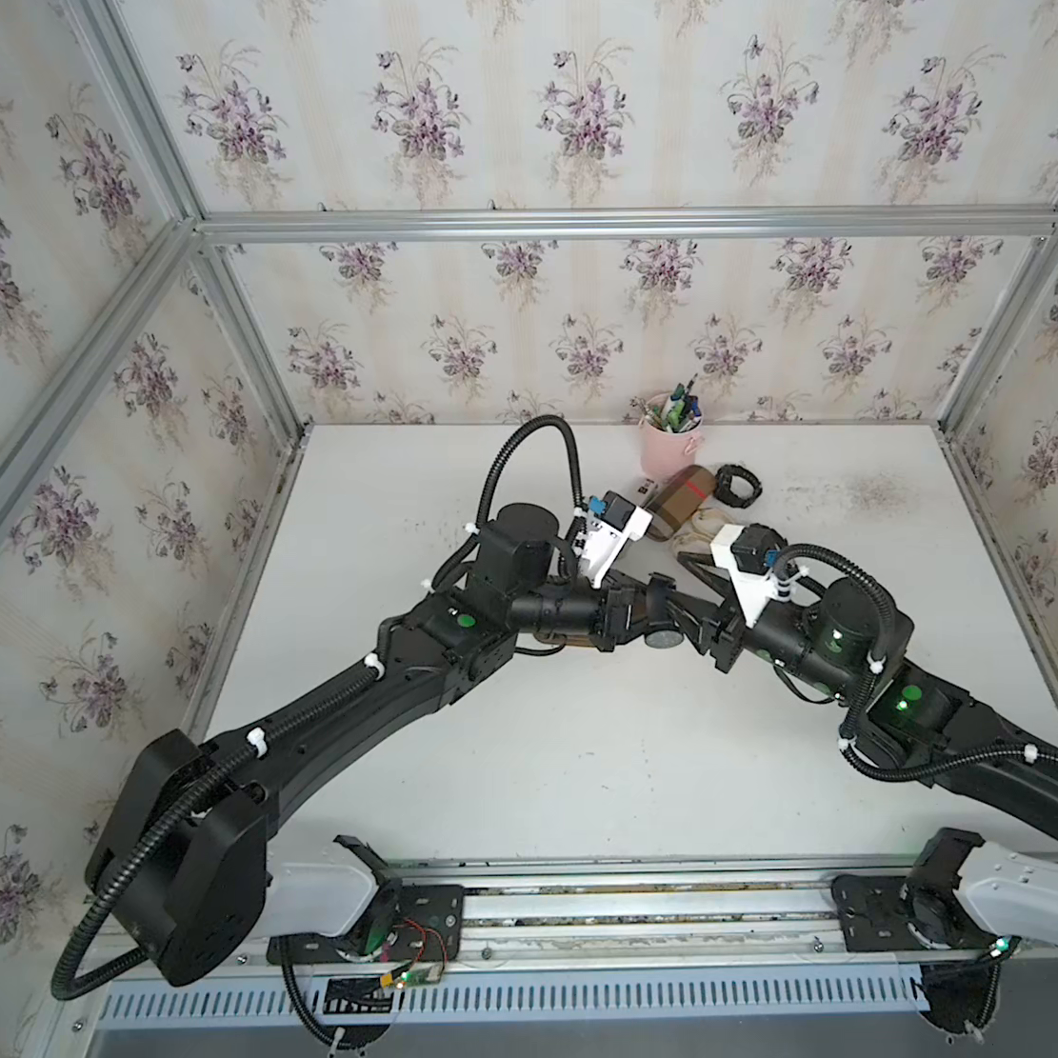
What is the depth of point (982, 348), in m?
1.136
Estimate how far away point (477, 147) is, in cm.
90.8
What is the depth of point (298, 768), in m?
0.449
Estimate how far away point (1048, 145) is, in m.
0.906
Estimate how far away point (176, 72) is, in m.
0.816
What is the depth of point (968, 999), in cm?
70.8
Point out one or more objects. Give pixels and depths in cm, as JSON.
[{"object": "pens in bucket", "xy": [681, 411], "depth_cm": 107.2}]
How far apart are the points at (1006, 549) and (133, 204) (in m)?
1.320
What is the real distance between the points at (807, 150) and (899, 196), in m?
0.155
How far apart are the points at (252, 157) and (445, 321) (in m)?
0.330
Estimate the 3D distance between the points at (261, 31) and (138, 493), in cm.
56.5
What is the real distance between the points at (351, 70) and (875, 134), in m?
0.663
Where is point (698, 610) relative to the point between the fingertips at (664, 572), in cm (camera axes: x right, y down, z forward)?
2.6, 2.7, -6.4
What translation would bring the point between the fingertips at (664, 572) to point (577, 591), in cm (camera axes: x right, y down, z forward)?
-8.5, 1.4, -3.3
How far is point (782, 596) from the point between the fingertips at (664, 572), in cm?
13.1
